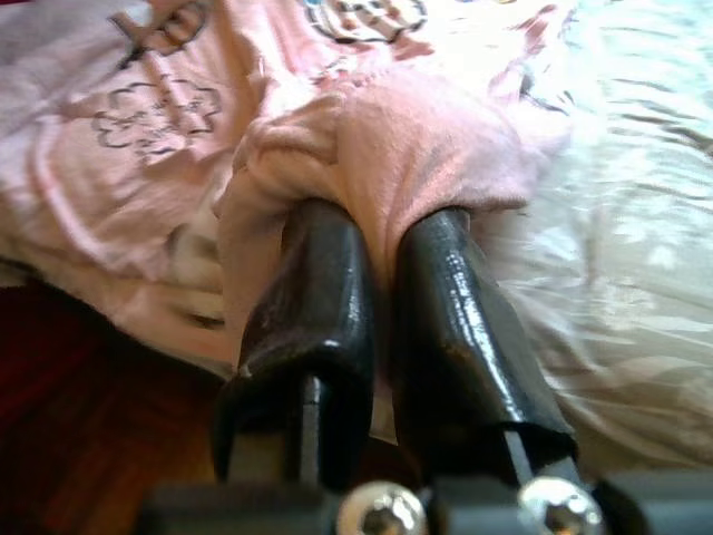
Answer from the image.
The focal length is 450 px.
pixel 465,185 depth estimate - 8 centimetres
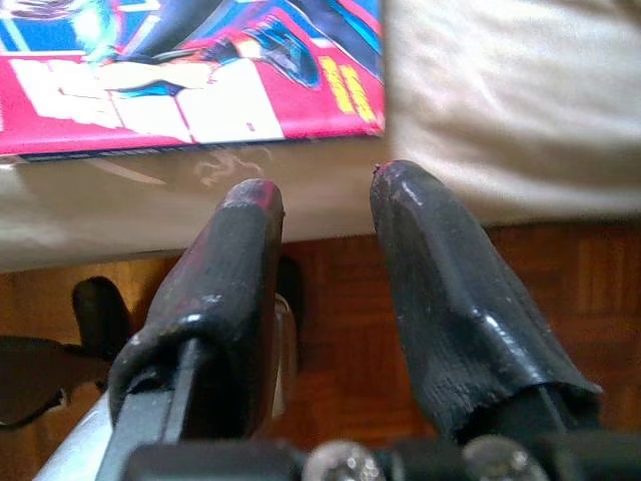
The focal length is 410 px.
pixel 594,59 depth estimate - 20 centimetres
